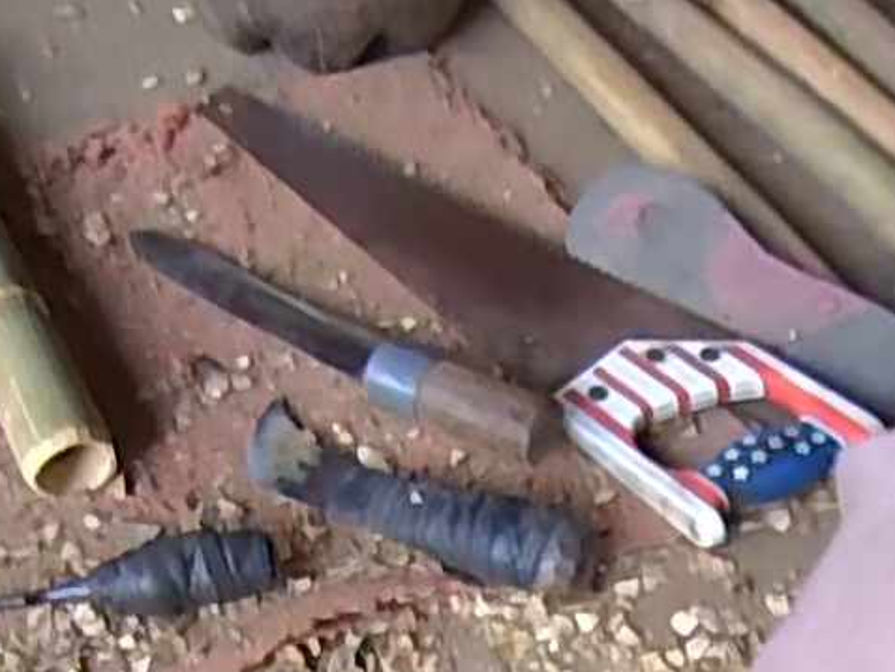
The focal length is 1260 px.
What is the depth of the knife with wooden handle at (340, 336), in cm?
74.7
